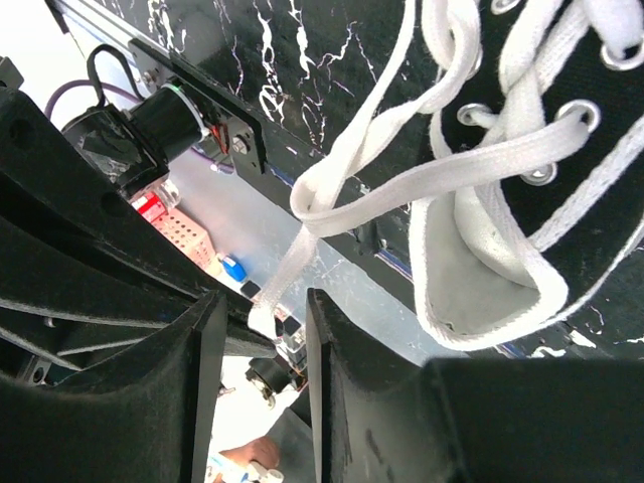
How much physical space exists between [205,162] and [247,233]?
13.3cm

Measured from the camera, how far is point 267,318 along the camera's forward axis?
0.155 meters

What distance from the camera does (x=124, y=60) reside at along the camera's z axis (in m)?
0.428

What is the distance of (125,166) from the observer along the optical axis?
36.2 centimetres

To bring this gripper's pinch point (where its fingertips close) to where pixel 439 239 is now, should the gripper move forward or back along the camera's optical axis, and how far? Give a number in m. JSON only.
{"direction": "forward", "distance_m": 0.023}

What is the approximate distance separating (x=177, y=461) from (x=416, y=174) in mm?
81

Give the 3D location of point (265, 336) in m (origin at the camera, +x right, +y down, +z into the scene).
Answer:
(-0.022, 0.036, 0.164)

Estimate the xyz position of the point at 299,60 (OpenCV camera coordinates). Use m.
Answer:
(-0.015, -0.113, 0.274)

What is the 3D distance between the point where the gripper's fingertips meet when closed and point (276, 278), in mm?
8

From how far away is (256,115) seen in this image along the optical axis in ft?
1.218

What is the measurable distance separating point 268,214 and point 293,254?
0.372 m

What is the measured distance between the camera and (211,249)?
85.8 centimetres

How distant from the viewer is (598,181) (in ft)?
0.359

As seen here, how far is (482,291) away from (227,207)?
0.487 meters

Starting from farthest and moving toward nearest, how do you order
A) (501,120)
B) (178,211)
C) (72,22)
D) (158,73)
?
(178,211)
(72,22)
(158,73)
(501,120)

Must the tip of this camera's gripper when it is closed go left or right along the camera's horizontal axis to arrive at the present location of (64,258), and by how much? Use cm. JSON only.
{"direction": "left", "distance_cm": 5.3}

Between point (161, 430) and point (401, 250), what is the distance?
11.43 inches

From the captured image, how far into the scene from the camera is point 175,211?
0.831 meters

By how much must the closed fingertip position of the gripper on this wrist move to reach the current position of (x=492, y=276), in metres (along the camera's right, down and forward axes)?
(0.084, -0.006, 0.021)

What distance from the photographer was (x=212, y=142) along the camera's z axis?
17.77 inches

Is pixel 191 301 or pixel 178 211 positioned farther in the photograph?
pixel 178 211

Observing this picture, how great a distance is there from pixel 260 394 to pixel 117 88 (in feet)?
2.593

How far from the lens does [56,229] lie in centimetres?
12.2

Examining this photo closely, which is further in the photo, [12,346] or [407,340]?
[407,340]

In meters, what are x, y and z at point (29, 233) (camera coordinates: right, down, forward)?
(-0.085, -0.002, 0.120)

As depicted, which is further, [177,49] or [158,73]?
[158,73]

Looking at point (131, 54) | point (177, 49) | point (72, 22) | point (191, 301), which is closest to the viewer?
point (191, 301)
